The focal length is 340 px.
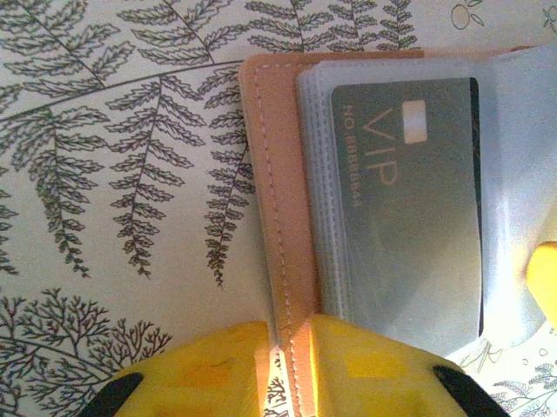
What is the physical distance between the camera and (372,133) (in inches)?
3.35

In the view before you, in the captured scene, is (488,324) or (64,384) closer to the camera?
(64,384)

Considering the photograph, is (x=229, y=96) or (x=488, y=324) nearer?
(x=229, y=96)

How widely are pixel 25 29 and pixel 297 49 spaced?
0.193ft

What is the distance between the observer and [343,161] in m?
0.083

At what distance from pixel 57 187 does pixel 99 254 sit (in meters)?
0.017

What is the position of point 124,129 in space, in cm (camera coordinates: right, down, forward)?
(-3.4, -1.7, 7.4)

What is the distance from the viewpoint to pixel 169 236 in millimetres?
80

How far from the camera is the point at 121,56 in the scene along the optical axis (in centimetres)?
7.2

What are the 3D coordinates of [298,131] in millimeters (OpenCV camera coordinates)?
(4, -20, 87)

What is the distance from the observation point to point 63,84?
6.8 cm

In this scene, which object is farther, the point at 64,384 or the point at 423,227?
the point at 423,227

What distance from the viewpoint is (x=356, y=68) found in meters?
0.082

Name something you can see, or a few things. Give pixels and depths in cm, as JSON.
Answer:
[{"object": "grey card", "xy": [409, 208], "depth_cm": 9.3}]

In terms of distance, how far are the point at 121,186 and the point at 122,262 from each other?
17 millimetres

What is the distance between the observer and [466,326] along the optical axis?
11.0cm

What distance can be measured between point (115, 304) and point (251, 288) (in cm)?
3.3

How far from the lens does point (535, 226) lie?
4.78 inches
